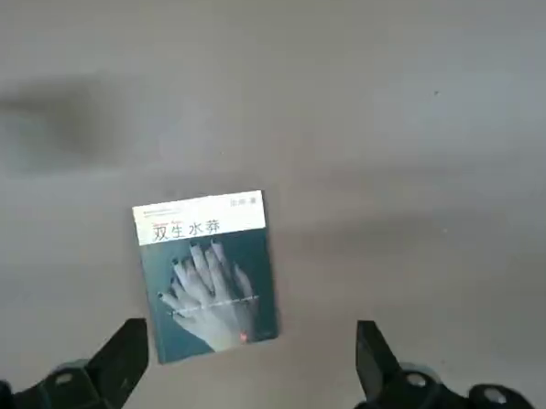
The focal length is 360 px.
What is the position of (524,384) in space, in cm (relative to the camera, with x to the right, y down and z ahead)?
(38.2, 27.4, 53.1)

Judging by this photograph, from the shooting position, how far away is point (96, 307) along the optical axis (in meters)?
0.492

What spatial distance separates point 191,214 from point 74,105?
20.3 centimetres

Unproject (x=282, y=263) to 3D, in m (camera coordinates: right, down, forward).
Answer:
(0.013, 0.082, 0.494)

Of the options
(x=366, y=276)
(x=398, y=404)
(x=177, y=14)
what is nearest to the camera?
(x=398, y=404)

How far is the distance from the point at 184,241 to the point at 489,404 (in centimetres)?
41.2

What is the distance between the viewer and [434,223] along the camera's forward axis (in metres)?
0.491

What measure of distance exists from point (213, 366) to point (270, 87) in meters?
0.399

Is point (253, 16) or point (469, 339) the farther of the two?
point (469, 339)

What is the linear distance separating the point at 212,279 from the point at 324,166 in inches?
8.40

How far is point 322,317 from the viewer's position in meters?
0.506

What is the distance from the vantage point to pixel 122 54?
0.445m

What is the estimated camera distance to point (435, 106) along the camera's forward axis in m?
0.469

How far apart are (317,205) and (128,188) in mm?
253

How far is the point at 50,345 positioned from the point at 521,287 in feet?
2.231

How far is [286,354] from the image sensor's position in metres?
0.512

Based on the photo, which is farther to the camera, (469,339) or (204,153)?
(469,339)

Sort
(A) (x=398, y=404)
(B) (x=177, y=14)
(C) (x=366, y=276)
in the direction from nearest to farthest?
1. (A) (x=398, y=404)
2. (B) (x=177, y=14)
3. (C) (x=366, y=276)

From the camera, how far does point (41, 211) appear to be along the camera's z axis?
470mm

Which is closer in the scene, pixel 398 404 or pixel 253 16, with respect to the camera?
pixel 398 404

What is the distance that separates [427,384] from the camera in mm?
92

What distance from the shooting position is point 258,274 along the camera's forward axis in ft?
1.578

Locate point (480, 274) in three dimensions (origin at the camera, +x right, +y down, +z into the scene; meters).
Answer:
(0.297, 0.100, 0.504)
